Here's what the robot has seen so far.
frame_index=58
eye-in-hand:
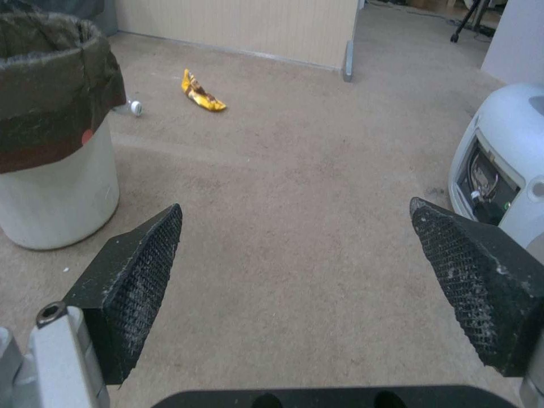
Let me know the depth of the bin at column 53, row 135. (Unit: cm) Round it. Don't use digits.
Forty centimetres.
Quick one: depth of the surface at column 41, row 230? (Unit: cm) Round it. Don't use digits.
Forty-seven centimetres.
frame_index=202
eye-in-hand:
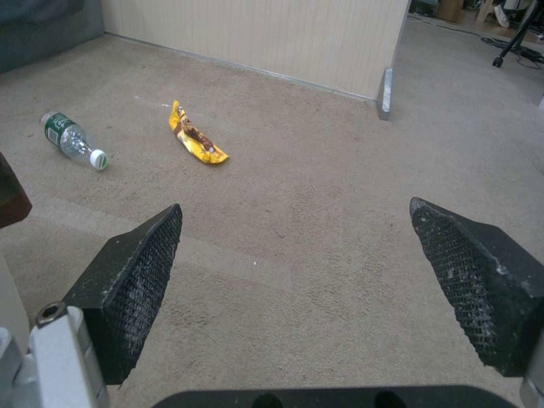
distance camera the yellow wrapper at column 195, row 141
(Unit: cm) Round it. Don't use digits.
Seventy-three centimetres.
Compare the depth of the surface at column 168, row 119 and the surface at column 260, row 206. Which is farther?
The surface at column 168, row 119.
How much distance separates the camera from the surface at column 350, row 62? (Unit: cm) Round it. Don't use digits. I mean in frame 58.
One hundred thirty-seven centimetres.
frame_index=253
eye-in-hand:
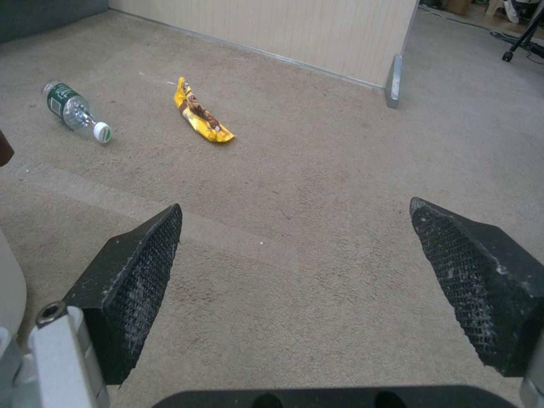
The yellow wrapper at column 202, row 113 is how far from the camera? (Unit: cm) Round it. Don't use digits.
Seventy-one centimetres.
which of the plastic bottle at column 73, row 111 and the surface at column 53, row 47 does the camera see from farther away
The surface at column 53, row 47.
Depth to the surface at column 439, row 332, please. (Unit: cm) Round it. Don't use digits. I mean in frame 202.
Forty-nine centimetres.
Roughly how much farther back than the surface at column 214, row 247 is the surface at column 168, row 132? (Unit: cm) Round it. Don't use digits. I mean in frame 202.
Twenty-four centimetres.
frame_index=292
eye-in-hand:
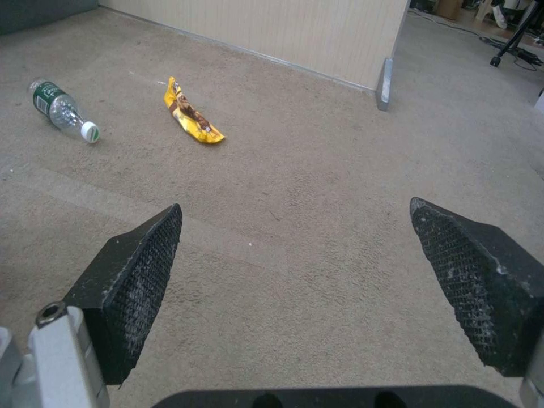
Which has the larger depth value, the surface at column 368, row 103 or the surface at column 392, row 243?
The surface at column 368, row 103.
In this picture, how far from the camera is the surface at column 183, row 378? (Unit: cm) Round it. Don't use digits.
Thirty-five centimetres.
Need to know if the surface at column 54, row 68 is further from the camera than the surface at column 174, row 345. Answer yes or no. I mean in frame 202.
Yes.
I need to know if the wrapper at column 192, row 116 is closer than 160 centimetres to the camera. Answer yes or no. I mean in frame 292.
Yes.
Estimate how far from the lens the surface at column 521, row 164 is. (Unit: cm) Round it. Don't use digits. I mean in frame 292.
One hundred one centimetres.
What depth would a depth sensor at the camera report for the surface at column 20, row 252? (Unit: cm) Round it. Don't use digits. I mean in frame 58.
Fifty-one centimetres.
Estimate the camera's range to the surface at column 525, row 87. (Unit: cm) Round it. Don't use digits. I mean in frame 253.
One hundred fifty-seven centimetres.
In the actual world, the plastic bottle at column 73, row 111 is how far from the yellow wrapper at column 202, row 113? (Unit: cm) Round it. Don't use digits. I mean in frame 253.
Twenty-eight centimetres.
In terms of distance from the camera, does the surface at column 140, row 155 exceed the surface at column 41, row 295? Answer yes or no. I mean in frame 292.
Yes.
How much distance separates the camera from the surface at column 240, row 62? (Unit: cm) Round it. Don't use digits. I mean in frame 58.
One hundred thirty-seven centimetres.
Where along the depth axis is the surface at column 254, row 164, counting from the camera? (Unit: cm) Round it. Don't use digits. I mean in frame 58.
Seventy-nine centimetres.
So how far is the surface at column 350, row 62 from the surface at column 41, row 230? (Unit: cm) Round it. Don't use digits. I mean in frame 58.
One hundred thirty-two centimetres.
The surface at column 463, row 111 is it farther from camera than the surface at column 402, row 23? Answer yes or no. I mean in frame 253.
Yes.
